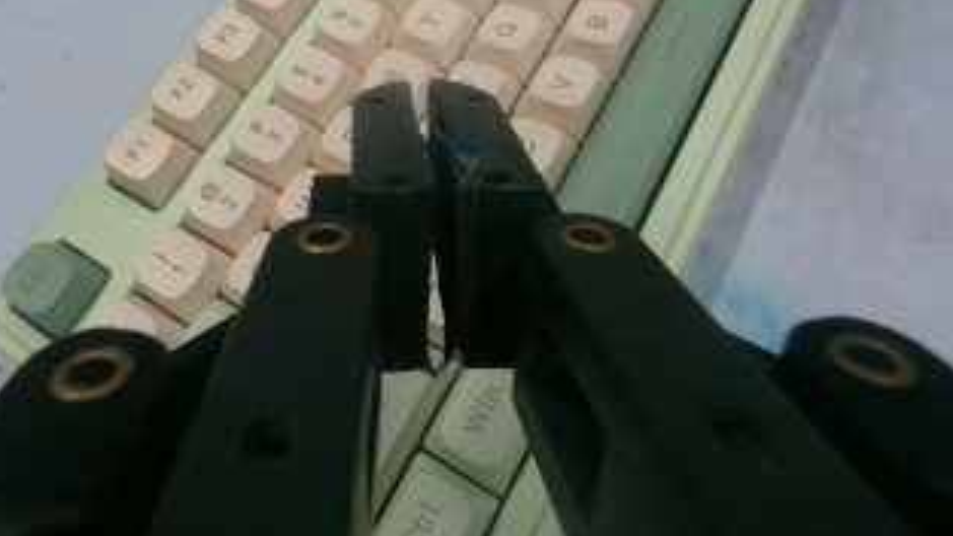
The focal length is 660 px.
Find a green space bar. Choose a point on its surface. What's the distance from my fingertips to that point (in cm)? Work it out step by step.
Where the fingertips would meet: pixel (413, 154), depth ~ 10.8 cm
Green space bar: pixel (619, 169), depth ~ 14.2 cm
Forward = object depth - fingertip depth = 14.2 - 10.8 = 3.4 cm
Right of the fingertips ~ 4.6 cm
Down from the fingertips ~ 0.1 cm
Distance = sqrt(forward**2 + right**2 + down**2) = sqrt(3.4**2 + 4.6**2 + 0.1**2) = 5.7 cm
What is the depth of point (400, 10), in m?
0.174
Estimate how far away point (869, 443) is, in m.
0.054
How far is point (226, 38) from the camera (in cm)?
17.3
